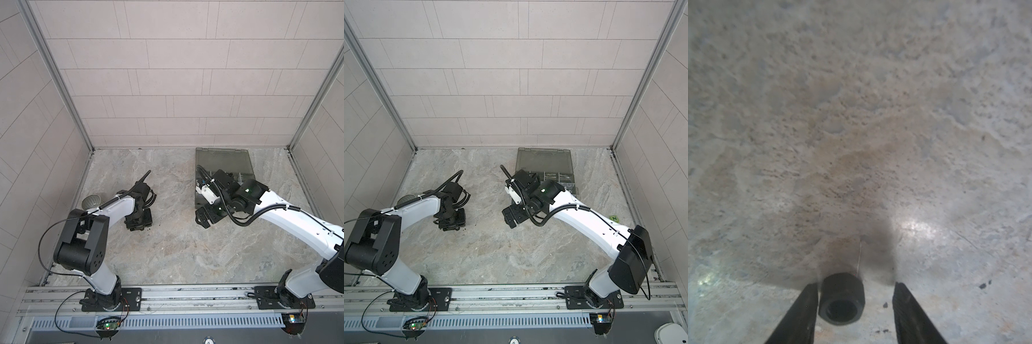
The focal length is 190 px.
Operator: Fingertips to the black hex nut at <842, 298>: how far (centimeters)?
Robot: The fingertips are 1 cm from the black hex nut at <842, 298>.
